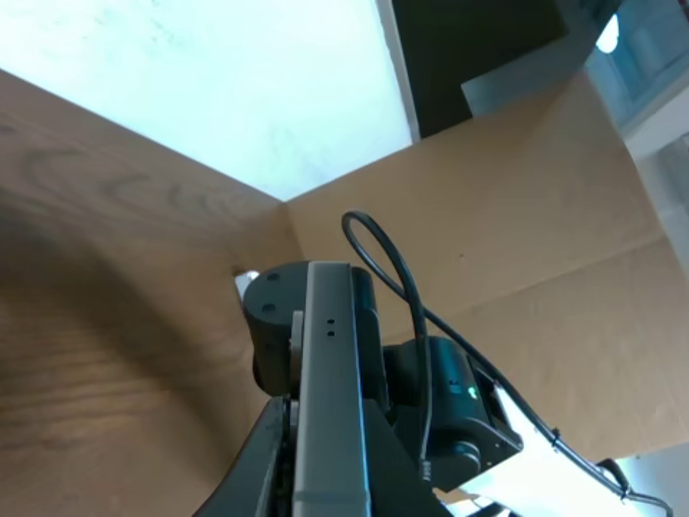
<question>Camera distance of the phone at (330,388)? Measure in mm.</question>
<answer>approx. 82 mm</answer>
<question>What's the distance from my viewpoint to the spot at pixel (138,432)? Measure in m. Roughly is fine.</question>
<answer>approx. 0.43 m</answer>
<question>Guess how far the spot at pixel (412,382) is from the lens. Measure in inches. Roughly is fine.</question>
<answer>approx. 11 in</answer>
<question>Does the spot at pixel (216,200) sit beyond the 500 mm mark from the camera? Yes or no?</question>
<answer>yes</answer>
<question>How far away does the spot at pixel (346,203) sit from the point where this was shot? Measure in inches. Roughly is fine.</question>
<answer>approx. 46 in</answer>
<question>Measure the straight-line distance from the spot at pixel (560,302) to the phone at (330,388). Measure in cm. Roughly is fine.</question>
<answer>approx. 103 cm</answer>
